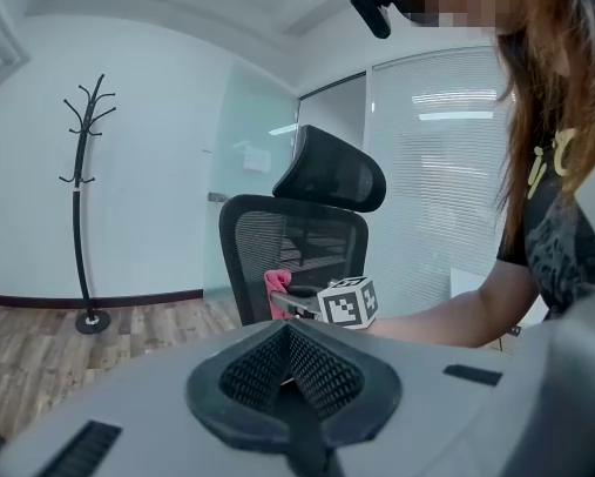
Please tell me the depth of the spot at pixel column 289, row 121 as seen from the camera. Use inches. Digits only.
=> 69.5
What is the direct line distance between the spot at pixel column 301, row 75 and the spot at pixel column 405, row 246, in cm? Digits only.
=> 219.9
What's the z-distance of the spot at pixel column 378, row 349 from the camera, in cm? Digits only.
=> 7.0
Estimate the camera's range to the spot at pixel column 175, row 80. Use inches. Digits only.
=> 37.2
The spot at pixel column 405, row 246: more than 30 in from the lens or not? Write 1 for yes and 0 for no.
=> 1
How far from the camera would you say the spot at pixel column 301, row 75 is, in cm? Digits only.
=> 167.1
